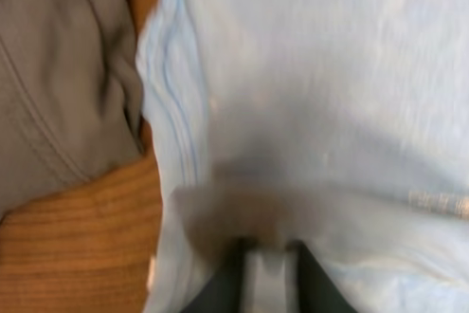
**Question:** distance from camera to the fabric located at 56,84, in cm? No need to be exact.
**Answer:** 12

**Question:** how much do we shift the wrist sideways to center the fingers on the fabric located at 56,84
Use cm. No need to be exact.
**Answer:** left: 9

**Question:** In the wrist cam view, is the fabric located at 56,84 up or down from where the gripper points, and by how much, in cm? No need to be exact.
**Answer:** up: 4

